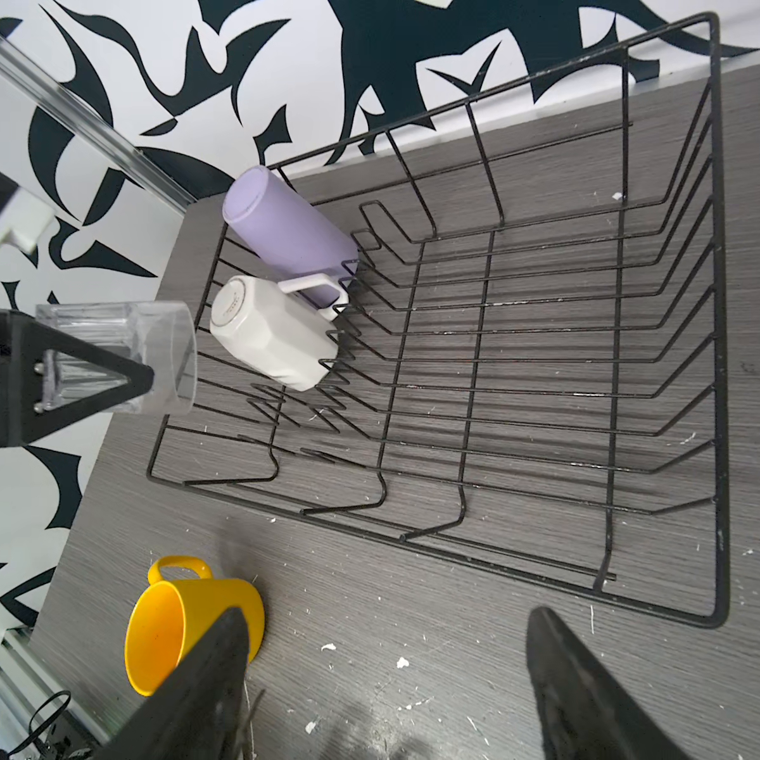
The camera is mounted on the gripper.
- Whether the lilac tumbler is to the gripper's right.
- no
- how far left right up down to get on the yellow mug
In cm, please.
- 20.8 centimetres to the left and 27.9 centimetres down
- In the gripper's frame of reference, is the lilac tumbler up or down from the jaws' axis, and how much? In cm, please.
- 2.5 centimetres up
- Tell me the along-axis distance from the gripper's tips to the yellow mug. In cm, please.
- about 18.2 centimetres
